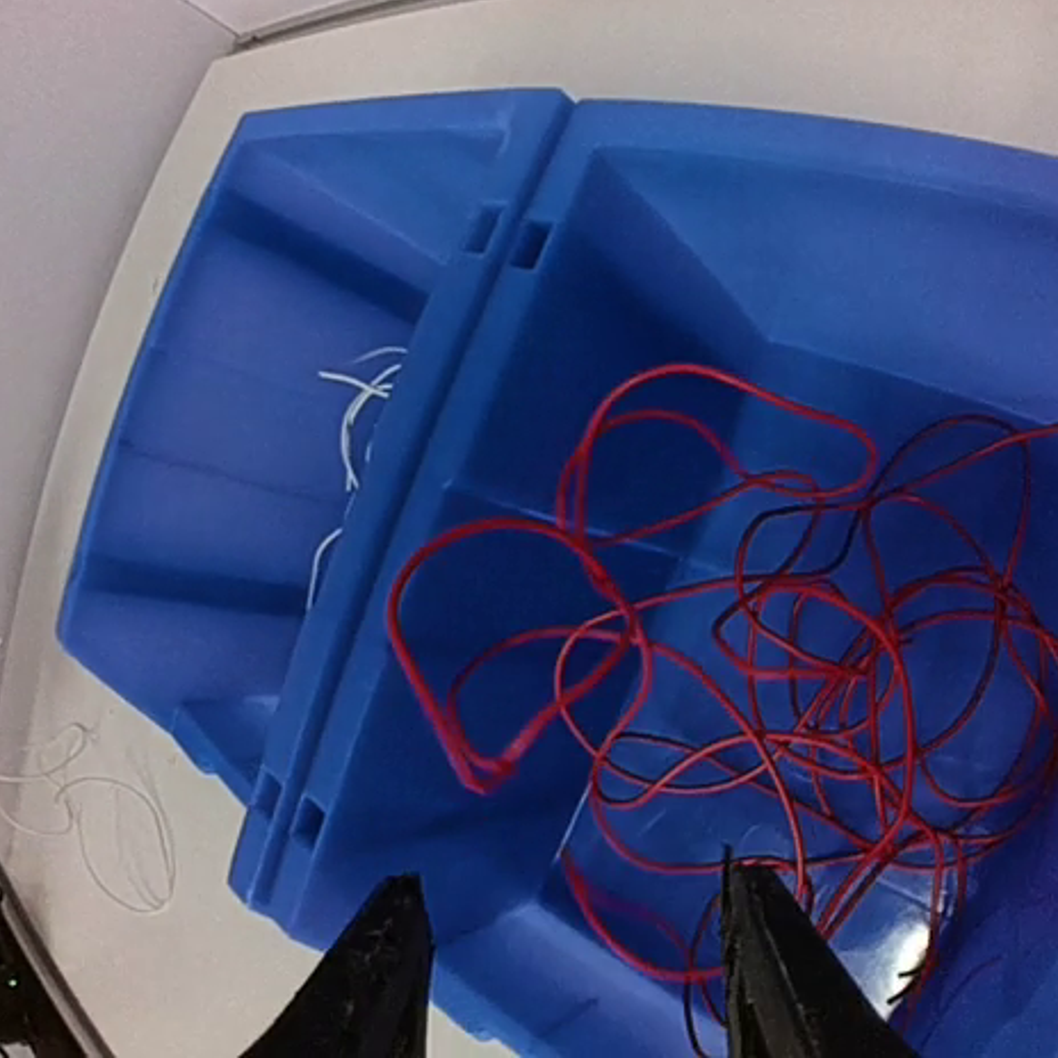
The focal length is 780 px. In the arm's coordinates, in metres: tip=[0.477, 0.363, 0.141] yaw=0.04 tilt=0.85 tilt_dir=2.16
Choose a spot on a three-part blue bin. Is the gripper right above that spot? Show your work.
Three-part blue bin: pixel (890, 277)
Spot straight below the gripper: (815, 786)
Gap right in the image ≈ 0.042 m
Gap up in the image ≈ 0.112 m
Image right, in the arm's axes = (cos(yaw), sin(yaw)) = (cos(0.04), sin(0.04)) = (0.999, 0.040)
Image up, in the arm's axes = (-sin(yaw), cos(yaw)) = (-0.040, 0.999)
Move = gap right × image right + gap up × image up = 0.042 × (0.999, 0.040) + 0.112 × (-0.040, 0.999) = (0.037, 0.114) m
New position = tip + move = (0.477, 0.363) + (0.037, 0.114) = (0.514, 0.477) m
Distance to move = √(0.037² + 0.114²) = 0.120 m
Lined up (within 0.02 m)? 0.120 ≥ 0.02, so no
